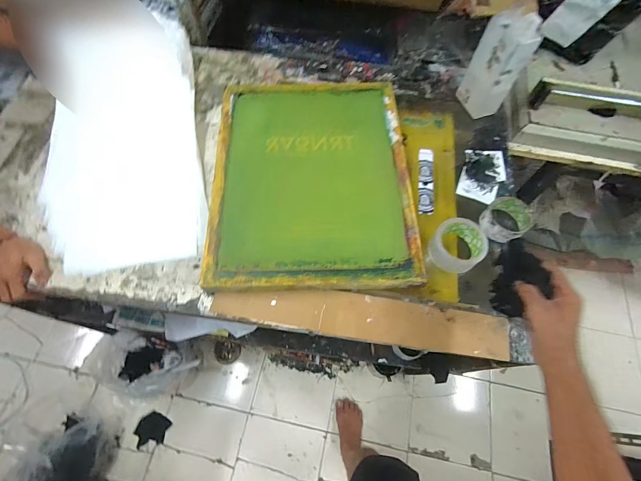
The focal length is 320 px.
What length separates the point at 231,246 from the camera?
59.4 cm

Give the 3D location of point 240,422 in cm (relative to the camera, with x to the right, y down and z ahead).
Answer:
(-29.6, 67.4, 118.9)

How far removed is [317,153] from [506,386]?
1.160 m

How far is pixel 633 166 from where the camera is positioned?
2.574 feet

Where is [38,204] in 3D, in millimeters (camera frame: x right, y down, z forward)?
(-587, -75, 666)

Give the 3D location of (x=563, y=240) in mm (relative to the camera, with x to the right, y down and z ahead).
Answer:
(1051, 1, 1382)

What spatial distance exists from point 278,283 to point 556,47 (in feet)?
3.155

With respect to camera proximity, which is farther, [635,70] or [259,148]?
[635,70]

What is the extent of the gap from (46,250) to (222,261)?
1.174 feet

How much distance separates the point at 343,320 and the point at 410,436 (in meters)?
0.873

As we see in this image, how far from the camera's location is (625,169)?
784 mm

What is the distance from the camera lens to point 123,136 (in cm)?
71.7

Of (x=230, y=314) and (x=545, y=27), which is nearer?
(x=230, y=314)

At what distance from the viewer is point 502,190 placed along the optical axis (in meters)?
0.696

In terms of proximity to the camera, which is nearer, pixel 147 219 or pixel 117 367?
pixel 147 219

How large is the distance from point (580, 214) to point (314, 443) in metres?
1.283

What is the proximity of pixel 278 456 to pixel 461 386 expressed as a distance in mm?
738

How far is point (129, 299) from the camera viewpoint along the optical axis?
1.947 feet

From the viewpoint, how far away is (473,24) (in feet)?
2.760

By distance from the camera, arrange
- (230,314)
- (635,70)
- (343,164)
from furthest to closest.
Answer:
1. (635,70)
2. (343,164)
3. (230,314)

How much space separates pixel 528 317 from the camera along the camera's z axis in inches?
16.43

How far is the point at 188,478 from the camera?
3.632 feet

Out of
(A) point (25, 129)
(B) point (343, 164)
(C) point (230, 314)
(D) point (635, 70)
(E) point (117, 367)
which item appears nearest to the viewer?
(C) point (230, 314)
